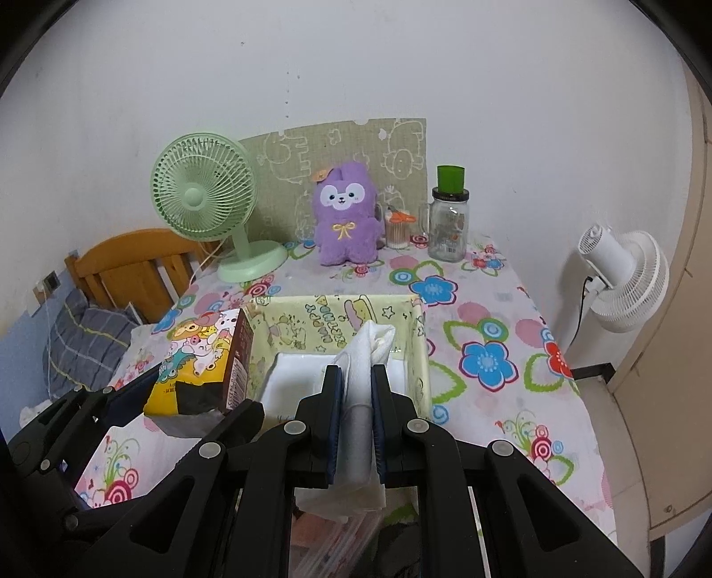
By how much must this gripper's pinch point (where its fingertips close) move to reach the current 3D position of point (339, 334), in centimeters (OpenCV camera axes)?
(-1.7, -0.3, 18.6)

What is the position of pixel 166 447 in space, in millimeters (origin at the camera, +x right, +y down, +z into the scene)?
(-233, 179, 248)

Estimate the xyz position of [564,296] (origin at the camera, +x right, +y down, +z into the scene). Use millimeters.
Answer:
(677, -27, 691)

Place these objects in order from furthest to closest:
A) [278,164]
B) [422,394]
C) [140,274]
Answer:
[140,274] > [278,164] > [422,394]

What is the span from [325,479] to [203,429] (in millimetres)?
73

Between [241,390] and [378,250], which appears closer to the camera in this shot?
[241,390]

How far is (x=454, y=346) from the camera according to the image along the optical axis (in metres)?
0.345

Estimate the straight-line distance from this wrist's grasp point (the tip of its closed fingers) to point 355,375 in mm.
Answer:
11

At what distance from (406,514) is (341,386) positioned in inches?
7.08

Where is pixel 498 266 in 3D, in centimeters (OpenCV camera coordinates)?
(28.9, -7.6, 49.0)

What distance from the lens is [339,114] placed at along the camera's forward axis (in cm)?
48.3

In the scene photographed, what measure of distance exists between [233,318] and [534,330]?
39.3 cm

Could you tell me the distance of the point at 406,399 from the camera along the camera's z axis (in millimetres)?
95

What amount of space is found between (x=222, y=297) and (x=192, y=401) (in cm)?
44.8

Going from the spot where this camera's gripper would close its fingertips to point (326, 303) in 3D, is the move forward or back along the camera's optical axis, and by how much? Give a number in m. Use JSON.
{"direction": "forward", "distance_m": 0.167}

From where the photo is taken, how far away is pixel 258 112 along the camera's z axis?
479mm

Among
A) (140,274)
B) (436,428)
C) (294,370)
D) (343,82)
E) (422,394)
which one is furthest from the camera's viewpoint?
(140,274)

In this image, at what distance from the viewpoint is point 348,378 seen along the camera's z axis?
0.396ft

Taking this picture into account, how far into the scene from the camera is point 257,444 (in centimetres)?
6.9

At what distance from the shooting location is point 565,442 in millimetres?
205

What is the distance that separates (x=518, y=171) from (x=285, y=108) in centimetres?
54.9

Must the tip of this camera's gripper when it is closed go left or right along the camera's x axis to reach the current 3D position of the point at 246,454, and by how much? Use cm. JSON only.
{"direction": "left", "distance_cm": 3.3}

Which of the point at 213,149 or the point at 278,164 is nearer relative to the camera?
the point at 213,149

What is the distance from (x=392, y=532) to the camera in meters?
0.164

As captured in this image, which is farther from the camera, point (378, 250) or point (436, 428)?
point (378, 250)

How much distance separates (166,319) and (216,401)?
1.595 ft

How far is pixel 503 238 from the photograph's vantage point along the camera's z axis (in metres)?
0.614
